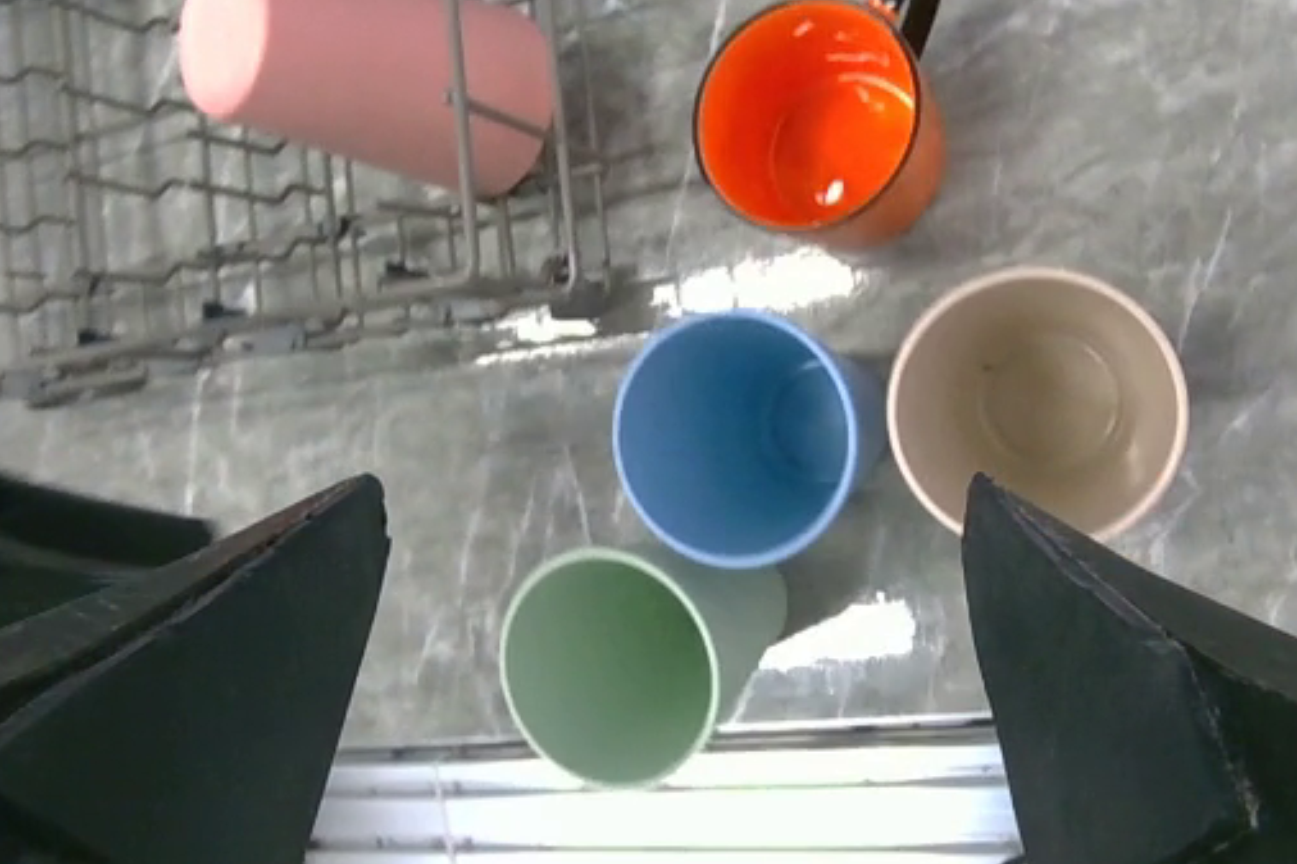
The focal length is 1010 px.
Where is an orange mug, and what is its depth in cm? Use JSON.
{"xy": [818, 119], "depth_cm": 45.2}
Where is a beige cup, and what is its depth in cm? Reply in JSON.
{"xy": [1039, 383], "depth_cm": 42.4}
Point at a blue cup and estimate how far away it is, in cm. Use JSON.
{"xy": [749, 429], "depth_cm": 43.7}
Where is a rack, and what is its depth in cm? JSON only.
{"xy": [116, 237], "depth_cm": 62.1}
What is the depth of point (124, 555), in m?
0.369
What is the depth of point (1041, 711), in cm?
11.3
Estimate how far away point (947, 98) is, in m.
0.439
